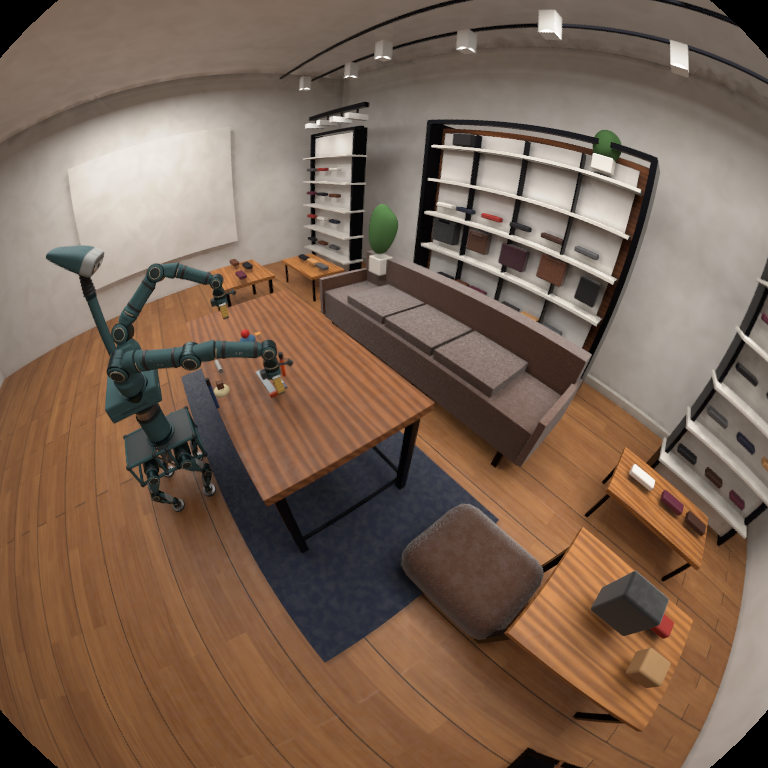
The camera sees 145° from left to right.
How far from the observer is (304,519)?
5.422ft

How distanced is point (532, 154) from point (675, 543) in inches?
127.10

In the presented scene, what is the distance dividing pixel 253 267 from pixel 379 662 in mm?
4081

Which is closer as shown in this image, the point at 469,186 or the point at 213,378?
the point at 213,378

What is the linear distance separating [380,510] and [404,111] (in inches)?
194.10

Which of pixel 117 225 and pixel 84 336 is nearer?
pixel 117 225

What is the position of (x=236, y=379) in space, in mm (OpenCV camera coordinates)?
(-750, -23, 1421)

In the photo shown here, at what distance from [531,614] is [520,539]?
0.82 metres

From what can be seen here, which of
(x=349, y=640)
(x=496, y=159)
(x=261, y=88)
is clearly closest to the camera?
(x=349, y=640)

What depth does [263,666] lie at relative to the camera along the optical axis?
3.155 feet

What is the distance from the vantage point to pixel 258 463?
1065 millimetres

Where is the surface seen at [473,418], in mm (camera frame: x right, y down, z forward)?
(613, 236, 2010)

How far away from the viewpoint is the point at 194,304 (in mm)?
3770

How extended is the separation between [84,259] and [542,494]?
2856mm

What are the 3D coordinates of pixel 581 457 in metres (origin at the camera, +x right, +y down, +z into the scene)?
(1.640, 0.610, 2.104)

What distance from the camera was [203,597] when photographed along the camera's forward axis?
1184 mm

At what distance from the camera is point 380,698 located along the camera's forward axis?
89.8 cm

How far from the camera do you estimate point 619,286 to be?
5.932ft

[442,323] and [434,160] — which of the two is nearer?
[442,323]

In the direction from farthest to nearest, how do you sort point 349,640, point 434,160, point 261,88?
point 261,88 > point 434,160 > point 349,640

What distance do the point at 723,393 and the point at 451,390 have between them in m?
2.04

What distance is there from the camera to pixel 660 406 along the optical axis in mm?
2270

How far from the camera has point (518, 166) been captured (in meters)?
2.11
